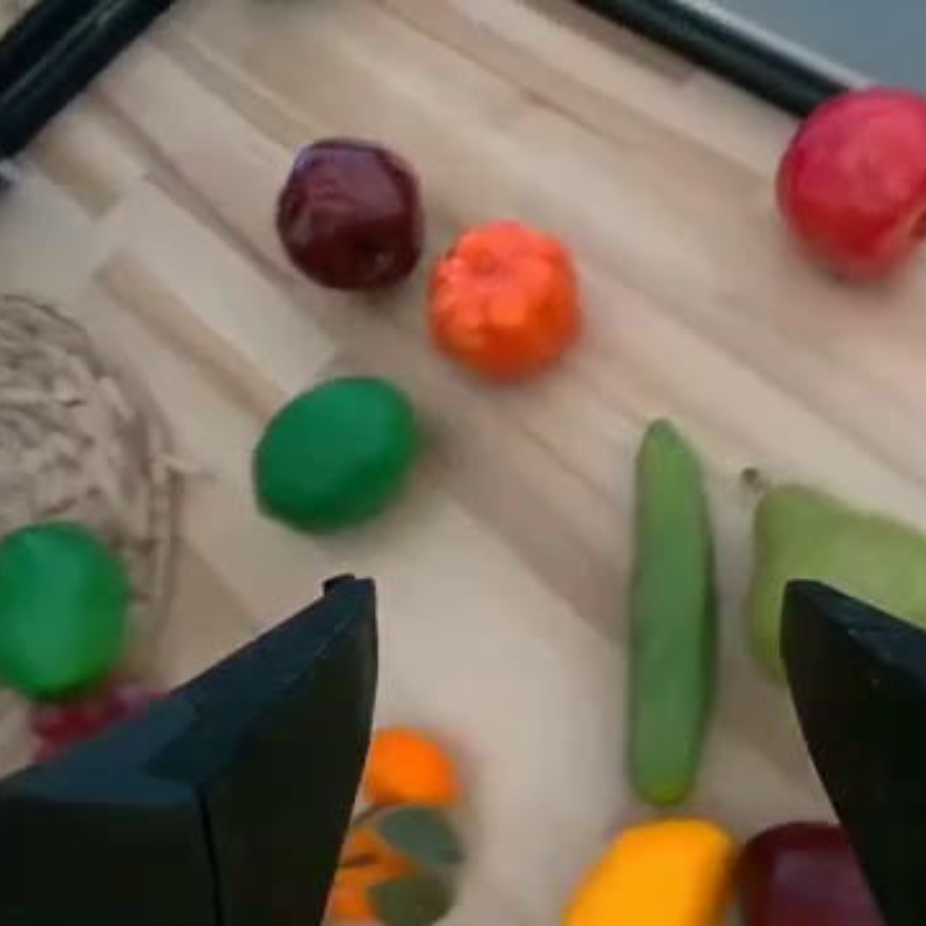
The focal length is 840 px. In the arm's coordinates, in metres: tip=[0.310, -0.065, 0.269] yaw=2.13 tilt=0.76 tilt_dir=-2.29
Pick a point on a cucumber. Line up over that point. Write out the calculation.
Cucumber: pixel (670, 600)
Going straight down, the gripper lands at: (699, 727)
Offset right in the picture: about -0.009 m
Offset up in the picture: about 0.052 m
Picture right, in the arm's axes = (cos(yaw), sin(yaw)) = (cos(2.13), sin(2.13)) = (-0.531, 0.848)
Picture up, in the arm's axes = (-sin(yaw), cos(yaw)) = (-0.848, -0.531)
Move = offset right * picture right + offset up * picture up = -0.009 * (-0.531, 0.848) + 0.052 * (-0.848, -0.531) = (-0.039, -0.035) m
Goal = tip + move = (0.310, -0.065) + (-0.039, -0.035) = (0.271, -0.100) m
Distance to move = sqrt((-0.039)^2 + (-0.035)^2) = 0.052 m
Already lined up (within 0.02 m)? 0.052 >= 0.02, so no
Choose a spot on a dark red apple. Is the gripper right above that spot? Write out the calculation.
Dark red apple: pixel (351, 196)
Going straight down, the gripper lands at: (699, 727)
Offset right in the picture: about -0.148 m
Offset up in the picture: about 0.251 m
Picture right, in the arm's axes = (cos(yaw), sin(yaw)) = (cos(2.13), sin(2.13)) = (-0.531, 0.848)
Picture up, in the arm's axes = (-sin(yaw), cos(yaw)) = (-0.848, -0.531)
Move = offset right * picture right + offset up * picture up = -0.148 * (-0.531, 0.848) + 0.251 * (-0.848, -0.531) = (-0.134, -0.259) m
Goal = tip + move = (0.310, -0.065) + (-0.134, -0.259) = (0.176, -0.324) m
Distance to move = sqrt((-0.134)^2 + (-0.259)^2) = 0.292 m
Lined up (within 0.02 m)? 0.292 >= 0.02, so no
